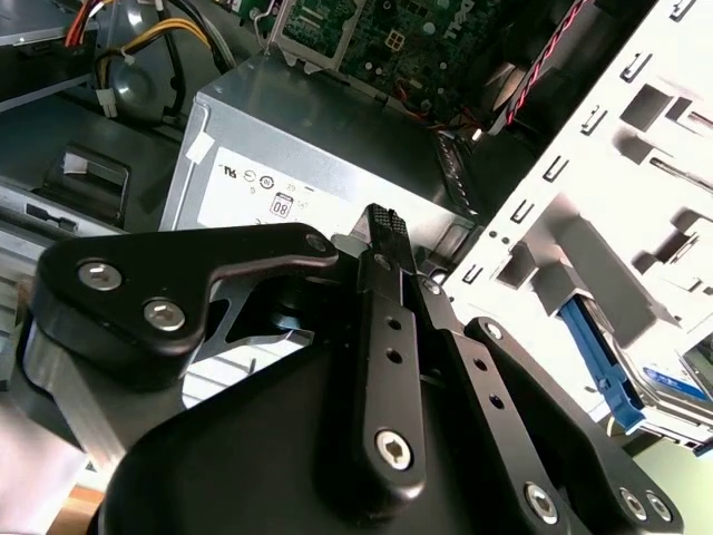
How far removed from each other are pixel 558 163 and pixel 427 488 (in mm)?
152

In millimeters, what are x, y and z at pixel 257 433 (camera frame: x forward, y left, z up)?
(65, 15, -25)

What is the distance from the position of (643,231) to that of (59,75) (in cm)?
46.1

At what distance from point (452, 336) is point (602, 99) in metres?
0.123

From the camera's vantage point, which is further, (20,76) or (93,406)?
(20,76)

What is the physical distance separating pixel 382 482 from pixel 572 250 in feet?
1.178

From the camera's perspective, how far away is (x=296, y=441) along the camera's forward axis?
6.7 cm

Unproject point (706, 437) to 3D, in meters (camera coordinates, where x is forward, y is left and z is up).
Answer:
(0.300, -0.242, -0.118)

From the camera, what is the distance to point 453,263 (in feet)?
0.706

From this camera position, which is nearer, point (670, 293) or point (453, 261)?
point (453, 261)

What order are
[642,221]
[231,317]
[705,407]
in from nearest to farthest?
[231,317], [705,407], [642,221]

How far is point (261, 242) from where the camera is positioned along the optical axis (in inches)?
4.08

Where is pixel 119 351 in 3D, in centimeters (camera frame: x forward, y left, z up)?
(6.7, 3.6, -1.3)

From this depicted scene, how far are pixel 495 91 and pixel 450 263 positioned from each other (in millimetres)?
95

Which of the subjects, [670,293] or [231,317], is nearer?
[231,317]

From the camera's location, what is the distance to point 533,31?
191 millimetres

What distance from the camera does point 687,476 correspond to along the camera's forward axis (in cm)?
164.6

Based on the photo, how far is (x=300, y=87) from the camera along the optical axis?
258mm

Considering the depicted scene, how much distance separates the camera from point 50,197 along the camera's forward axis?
0.209 meters

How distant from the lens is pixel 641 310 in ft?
0.898

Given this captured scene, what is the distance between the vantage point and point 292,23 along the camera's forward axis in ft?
0.919

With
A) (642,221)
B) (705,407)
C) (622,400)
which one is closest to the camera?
(622,400)

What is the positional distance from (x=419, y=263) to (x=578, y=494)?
142 mm
